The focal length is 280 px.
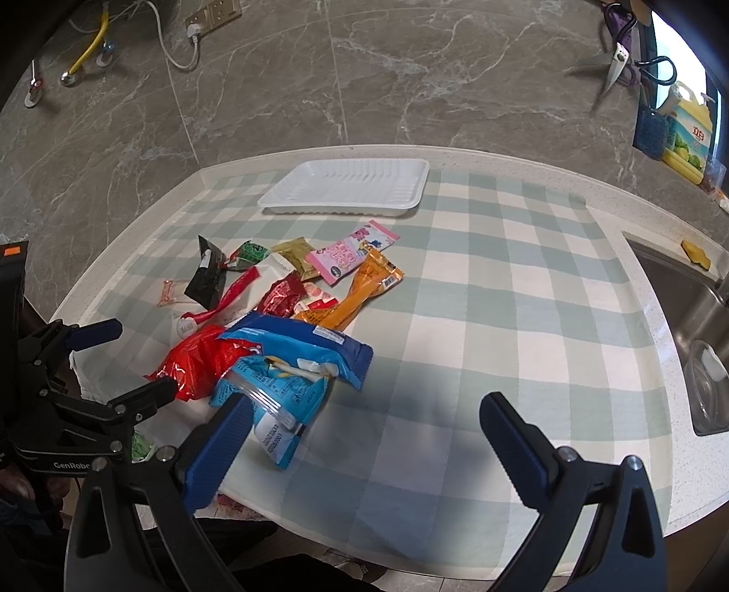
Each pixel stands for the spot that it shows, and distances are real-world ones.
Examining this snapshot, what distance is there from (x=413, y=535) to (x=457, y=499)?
1.61 inches

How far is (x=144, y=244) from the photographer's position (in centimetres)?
49.1

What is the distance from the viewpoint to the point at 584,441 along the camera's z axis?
6.50 inches

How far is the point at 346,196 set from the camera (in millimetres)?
458

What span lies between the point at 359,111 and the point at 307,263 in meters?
0.375

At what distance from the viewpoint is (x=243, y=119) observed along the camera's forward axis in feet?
1.636

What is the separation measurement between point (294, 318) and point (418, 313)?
0.122 m

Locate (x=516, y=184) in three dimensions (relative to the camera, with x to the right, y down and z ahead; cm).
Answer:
(29.3, -25.2, 44.2)

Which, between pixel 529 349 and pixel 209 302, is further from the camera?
pixel 209 302

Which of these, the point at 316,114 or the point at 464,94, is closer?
the point at 464,94

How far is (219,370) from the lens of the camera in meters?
0.228

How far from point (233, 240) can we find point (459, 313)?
369mm

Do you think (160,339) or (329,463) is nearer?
(329,463)

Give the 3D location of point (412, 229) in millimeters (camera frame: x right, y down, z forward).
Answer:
(65, -118, 373)

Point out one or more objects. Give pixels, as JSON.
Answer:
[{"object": "tabletop", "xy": [656, 319]}]

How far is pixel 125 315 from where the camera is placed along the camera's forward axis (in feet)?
1.108

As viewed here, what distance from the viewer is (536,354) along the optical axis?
0.748 ft

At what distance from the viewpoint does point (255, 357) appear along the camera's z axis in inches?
8.86
